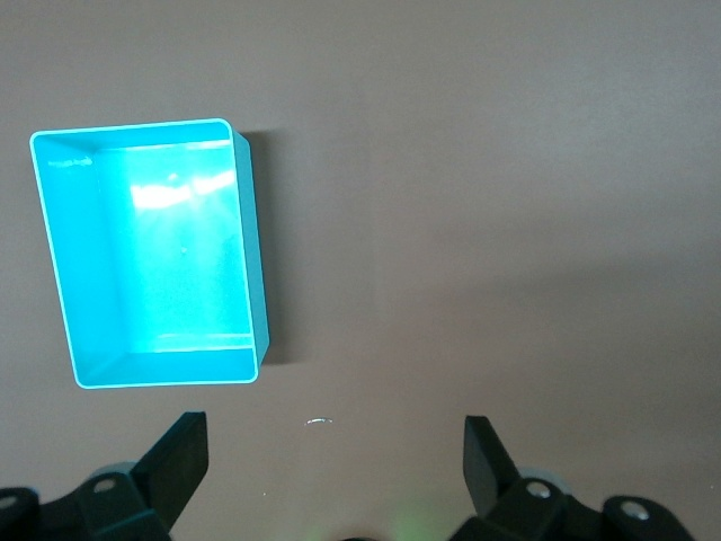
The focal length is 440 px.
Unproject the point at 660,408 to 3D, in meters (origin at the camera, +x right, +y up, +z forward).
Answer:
(0.445, -0.200, 0.649)

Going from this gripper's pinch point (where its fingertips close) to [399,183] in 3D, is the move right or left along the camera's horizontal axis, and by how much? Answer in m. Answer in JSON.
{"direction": "right", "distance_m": 0.059}

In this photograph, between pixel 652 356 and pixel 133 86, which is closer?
pixel 133 86

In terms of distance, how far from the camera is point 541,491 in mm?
104

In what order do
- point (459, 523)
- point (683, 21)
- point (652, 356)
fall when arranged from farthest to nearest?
point (459, 523) → point (652, 356) → point (683, 21)

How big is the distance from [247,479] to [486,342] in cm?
43.3

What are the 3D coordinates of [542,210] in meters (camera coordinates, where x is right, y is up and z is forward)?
(0.247, 0.090, 0.602)

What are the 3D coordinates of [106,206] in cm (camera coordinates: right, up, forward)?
(-36.8, 9.8, 61.9)

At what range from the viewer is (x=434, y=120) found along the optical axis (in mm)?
584

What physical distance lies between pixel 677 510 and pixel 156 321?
0.86 m

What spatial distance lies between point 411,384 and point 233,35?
0.55 metres

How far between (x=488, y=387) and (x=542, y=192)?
0.29 metres

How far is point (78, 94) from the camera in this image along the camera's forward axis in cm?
59.1

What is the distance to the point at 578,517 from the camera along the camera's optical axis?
0.10 m

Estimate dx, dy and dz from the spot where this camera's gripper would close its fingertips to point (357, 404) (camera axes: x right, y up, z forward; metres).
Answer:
(0.001, -0.133, 0.498)

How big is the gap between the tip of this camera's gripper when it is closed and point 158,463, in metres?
0.07

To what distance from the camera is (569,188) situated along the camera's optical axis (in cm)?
59.5

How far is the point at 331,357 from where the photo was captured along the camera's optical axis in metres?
0.65

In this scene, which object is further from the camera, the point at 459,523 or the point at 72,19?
the point at 459,523

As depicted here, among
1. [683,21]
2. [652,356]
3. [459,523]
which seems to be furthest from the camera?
[459,523]

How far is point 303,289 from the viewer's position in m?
0.63

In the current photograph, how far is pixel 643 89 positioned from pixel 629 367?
0.39m

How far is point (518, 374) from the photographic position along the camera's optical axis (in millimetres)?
646

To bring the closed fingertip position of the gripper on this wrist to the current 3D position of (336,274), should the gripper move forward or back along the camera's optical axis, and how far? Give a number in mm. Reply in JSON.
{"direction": "forward", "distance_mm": 462}

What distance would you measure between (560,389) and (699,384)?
0.20 meters

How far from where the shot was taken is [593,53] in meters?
0.56
